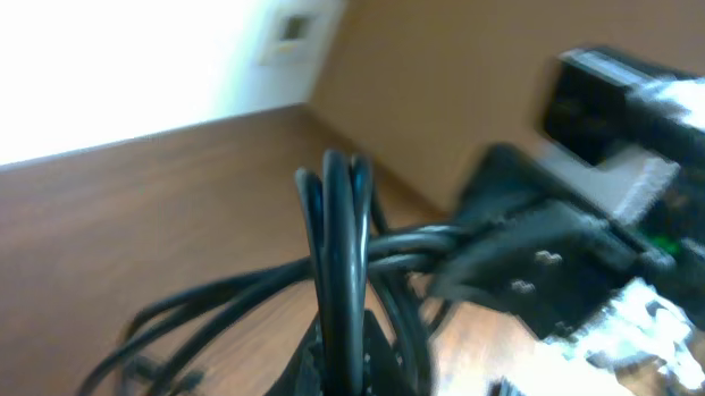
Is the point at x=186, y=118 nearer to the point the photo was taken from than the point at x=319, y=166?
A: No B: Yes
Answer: B
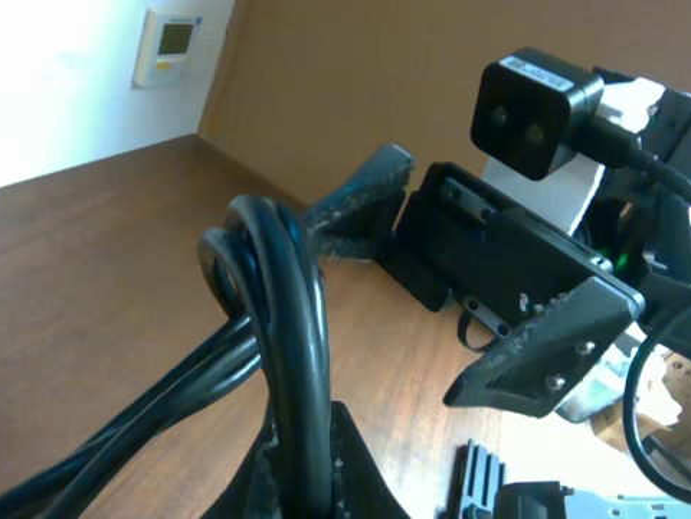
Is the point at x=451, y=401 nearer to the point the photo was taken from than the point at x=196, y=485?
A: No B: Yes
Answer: B
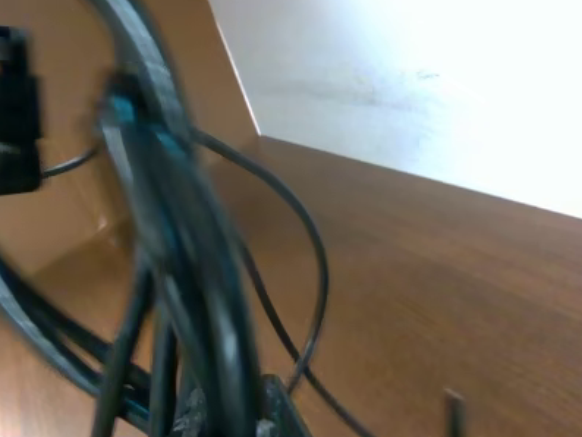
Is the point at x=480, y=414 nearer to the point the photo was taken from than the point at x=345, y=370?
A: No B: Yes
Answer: B
